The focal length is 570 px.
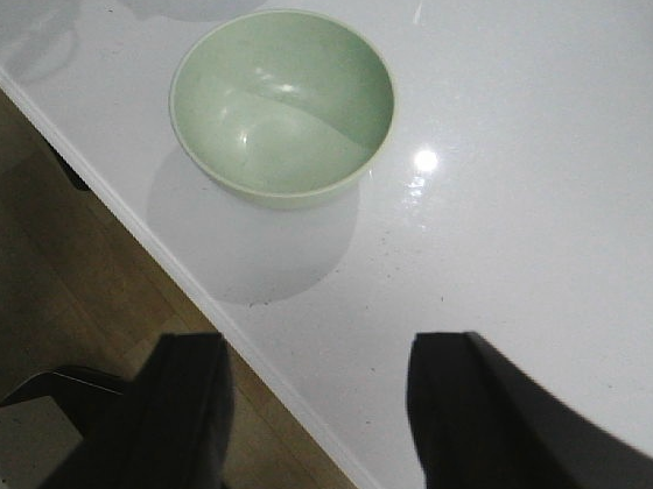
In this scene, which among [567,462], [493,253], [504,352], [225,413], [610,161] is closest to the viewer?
[567,462]

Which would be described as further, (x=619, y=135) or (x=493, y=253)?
(x=619, y=135)

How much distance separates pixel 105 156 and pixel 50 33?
11.7 cm

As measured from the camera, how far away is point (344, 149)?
386mm

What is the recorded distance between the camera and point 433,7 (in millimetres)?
453

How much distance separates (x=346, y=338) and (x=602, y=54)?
301 millimetres

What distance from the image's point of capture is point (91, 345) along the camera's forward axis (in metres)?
1.081

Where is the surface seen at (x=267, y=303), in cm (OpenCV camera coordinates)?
(-3.6, 3.6, 35.1)

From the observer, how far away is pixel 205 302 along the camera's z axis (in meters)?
0.350

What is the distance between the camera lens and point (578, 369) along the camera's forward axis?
13.79 inches

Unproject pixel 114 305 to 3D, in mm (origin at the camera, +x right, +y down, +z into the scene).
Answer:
(-411, 119, 1111)

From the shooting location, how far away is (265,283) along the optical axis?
0.355 m

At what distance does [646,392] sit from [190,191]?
0.303 metres

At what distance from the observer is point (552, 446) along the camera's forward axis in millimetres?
76

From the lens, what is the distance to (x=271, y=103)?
0.401m

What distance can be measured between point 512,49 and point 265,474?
0.822 meters

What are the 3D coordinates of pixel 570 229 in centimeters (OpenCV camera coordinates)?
(16.0, -1.0, 38.5)

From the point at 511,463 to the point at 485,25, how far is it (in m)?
0.433

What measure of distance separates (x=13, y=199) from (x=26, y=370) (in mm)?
360

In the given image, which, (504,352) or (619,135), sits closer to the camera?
(504,352)

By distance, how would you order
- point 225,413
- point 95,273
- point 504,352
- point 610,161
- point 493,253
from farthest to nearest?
point 95,273 > point 610,161 > point 493,253 > point 504,352 > point 225,413

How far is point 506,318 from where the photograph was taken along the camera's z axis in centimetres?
35.9

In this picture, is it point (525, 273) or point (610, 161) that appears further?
point (610, 161)
